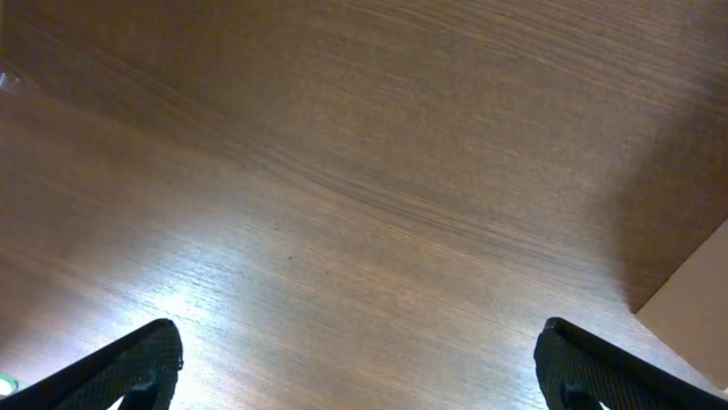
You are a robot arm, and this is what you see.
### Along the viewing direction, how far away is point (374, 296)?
0.376 meters

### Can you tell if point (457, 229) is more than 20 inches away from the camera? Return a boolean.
False

